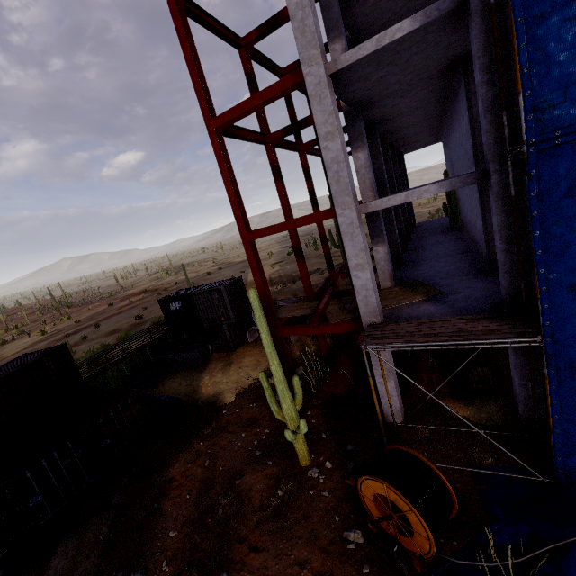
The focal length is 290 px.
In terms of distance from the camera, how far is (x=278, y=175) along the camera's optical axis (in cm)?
1373

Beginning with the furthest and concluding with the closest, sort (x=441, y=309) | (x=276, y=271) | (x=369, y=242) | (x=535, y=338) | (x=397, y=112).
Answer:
(x=369, y=242)
(x=276, y=271)
(x=397, y=112)
(x=441, y=309)
(x=535, y=338)

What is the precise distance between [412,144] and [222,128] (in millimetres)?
22220

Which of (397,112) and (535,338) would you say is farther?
(397,112)

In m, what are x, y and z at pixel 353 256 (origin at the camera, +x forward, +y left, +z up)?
(9.23, -2.09, 0.99)

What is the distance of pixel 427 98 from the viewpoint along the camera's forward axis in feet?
43.3

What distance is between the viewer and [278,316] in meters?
13.1

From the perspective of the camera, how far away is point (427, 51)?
8.51 m

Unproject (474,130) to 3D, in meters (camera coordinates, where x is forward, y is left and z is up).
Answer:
(10.28, -6.67, 5.64)

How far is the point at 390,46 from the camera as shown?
7566 mm

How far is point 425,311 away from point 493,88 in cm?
623

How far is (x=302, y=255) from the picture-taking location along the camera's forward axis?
14898mm

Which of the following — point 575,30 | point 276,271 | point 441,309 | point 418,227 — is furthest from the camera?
point 276,271

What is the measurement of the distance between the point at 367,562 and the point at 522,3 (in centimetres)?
1149

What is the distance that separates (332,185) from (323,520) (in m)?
9.53

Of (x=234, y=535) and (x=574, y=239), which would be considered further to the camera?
(x=234, y=535)

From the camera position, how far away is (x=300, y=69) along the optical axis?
8.28 metres

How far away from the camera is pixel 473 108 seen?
9.99 m

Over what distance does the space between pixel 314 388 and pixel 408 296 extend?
633 cm

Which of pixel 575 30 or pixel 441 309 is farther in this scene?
pixel 441 309

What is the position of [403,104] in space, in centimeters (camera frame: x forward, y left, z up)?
(1313, -527, 835)

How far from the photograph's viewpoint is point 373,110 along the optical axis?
41.4 ft

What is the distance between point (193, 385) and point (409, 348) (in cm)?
1364
